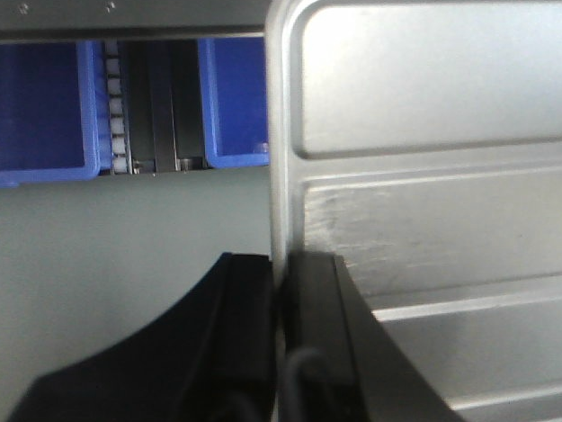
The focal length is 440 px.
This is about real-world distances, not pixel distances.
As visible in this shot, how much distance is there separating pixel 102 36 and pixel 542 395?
336 millimetres

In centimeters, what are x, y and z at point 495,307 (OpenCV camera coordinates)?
(7.0, 3.1, 14.9)

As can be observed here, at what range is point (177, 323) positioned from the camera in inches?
3.16

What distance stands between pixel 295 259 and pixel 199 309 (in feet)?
0.114

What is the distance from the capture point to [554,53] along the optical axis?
0.128 m

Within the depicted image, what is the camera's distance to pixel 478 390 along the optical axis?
0.160 m

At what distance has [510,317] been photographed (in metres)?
0.152

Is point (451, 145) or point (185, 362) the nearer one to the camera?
point (185, 362)

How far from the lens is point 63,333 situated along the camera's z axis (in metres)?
0.920

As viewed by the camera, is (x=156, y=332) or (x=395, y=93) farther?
(x=395, y=93)

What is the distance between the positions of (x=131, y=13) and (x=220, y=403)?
0.278 meters

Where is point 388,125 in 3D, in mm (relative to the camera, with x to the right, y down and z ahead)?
(30, -24, 123)

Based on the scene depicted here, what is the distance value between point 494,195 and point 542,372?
74mm

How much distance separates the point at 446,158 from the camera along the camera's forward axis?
129 millimetres

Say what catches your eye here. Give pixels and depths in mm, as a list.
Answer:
- silver tray (427, 174): 130 mm

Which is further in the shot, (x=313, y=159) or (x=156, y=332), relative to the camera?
(x=313, y=159)

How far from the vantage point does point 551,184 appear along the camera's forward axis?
5.54 inches

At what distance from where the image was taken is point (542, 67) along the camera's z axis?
128mm
